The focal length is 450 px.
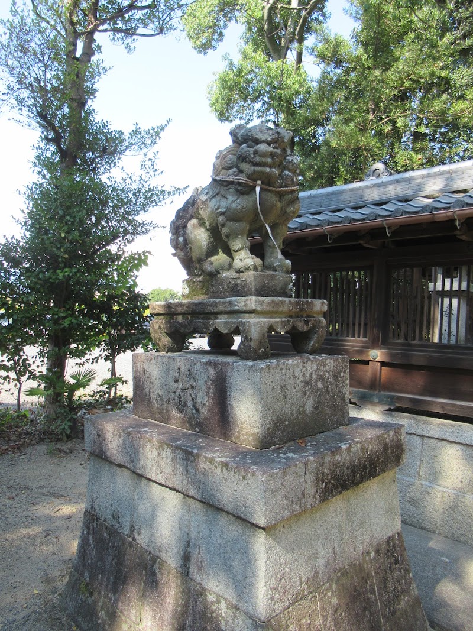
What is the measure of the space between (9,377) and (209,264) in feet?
17.0

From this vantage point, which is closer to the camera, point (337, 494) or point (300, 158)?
point (337, 494)

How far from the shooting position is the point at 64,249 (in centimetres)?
612

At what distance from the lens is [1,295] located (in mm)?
6176

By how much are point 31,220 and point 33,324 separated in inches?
57.5

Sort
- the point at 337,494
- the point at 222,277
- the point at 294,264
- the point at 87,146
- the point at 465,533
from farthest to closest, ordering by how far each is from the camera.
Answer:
1. the point at 87,146
2. the point at 294,264
3. the point at 465,533
4. the point at 222,277
5. the point at 337,494

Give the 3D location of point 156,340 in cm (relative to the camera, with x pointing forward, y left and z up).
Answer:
(280, 50, -16)

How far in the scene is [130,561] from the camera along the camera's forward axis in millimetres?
2486

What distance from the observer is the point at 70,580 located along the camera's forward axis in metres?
2.87

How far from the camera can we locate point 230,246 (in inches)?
102

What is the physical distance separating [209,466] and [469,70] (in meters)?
13.5

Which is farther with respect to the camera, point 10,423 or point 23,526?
point 10,423

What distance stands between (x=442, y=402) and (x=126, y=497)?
126 inches

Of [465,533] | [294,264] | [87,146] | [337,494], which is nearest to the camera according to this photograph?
[337,494]

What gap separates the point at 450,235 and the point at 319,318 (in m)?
2.42

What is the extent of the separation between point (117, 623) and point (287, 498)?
1.40 m

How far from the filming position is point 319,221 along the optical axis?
174 inches

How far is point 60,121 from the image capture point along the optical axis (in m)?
6.82

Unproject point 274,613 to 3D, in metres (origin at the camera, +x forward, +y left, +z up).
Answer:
(1.83, -0.16, -1.22)

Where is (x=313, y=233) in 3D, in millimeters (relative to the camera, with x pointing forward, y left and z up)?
(4402, -758, 808)

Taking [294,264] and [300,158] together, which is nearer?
[294,264]

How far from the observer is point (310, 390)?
92.4 inches

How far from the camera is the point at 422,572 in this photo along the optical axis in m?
3.38
